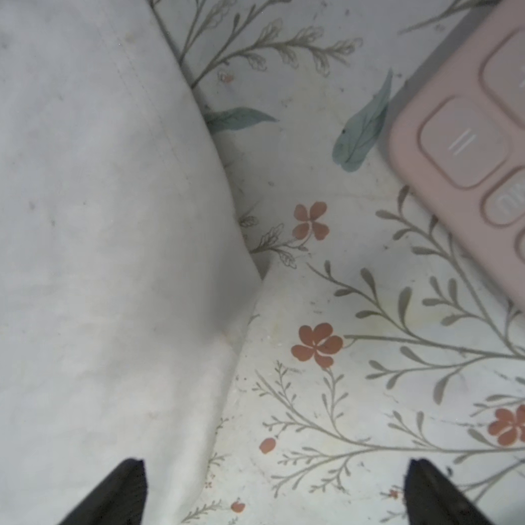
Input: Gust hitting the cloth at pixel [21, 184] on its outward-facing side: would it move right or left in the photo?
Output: Right.
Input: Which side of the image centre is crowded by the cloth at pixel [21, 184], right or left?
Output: Left.
